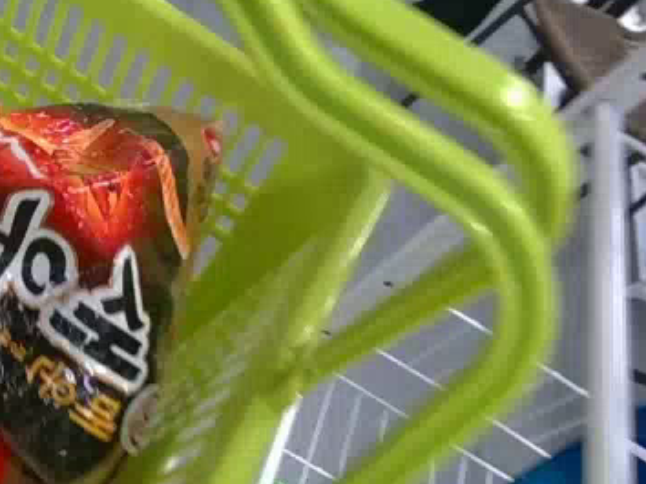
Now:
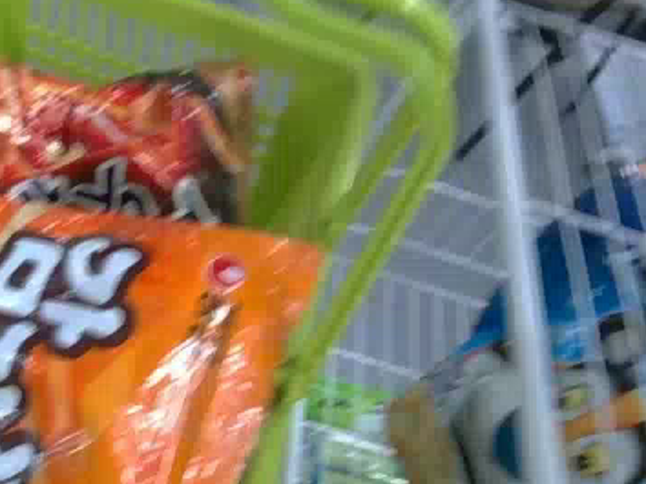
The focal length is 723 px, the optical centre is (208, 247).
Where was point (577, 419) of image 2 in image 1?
out of view
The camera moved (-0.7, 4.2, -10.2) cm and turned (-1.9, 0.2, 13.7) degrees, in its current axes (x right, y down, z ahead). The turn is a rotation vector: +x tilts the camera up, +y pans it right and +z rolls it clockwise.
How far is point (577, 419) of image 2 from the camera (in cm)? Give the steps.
Match in image 1: out of view, so can't triangulate
Depth by eye ≈ 41.3 cm
